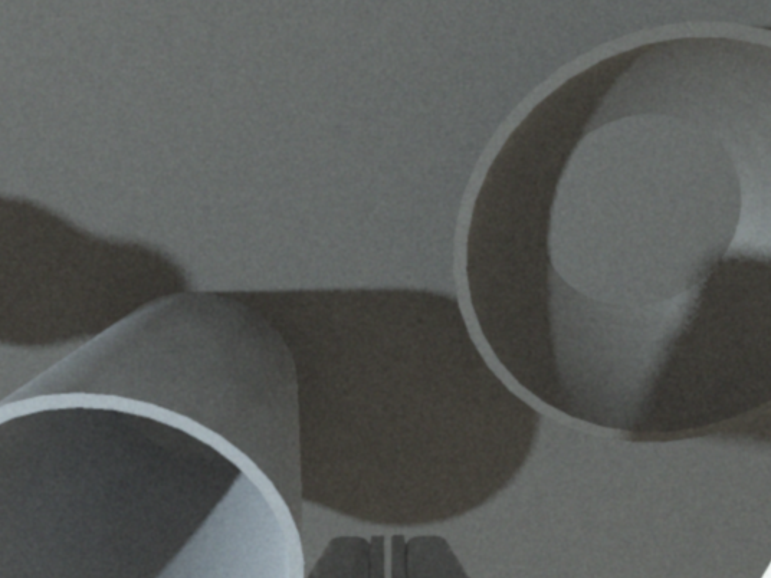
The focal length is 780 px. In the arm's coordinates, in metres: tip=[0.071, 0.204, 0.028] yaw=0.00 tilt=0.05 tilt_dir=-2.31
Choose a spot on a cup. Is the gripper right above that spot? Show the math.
Cup: at (138, 482)
Where the gripper would land: (401, 269)
Gap right in the picture: about -0.073 m
Gap up in the picture: about -0.058 m
Picture right, in the arm's axes = (cos(yaw), sin(yaw)) = (cos(0.00), sin(0.00)) = (1.000, 0.000)
Picture up, in the arm's axes = (-sin(yaw), cos(yaw)) = (0.000, 1.000)
Move = gap right * picture right + gap up * picture up = -0.073 * (1.000, 0.000) + (-0.058) * (0.000, 1.000) = (-0.073, -0.058) m
New position = tip + move = (0.071, 0.204) + (-0.073, -0.058) = (-0.002, 0.146) m
Length of the move = sqrt((-0.073)^2 + (-0.058)^2) = 0.093 m
Lined up (within 0.02 m)? 0.093 >= 0.02, so no
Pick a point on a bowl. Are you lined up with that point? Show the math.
Bowl: at (672, 232)
Where the gripper would land: (401, 269)
Gap right in the picture: about 0.073 m
Gap up in the picture: about 0.014 m
Picture right, in the arm's axes = (cos(yaw), sin(yaw)) = (cos(0.00), sin(0.00)) = (1.000, 0.000)
Picture up, in the arm's axes = (-sin(yaw), cos(yaw)) = (0.000, 1.000)
Move = gap right * picture right + gap up * picture up = 0.073 * (1.000, 0.000) + 0.014 * (0.000, 1.000) = (0.073, 0.014) m
New position = tip + move = (0.071, 0.204) + (0.073, 0.014) = (0.144, 0.218) m
Length of the move = sqrt(0.073^2 + 0.014^2) = 0.074 m
Lined up (within 0.02 m)? 0.074 >= 0.02, so no
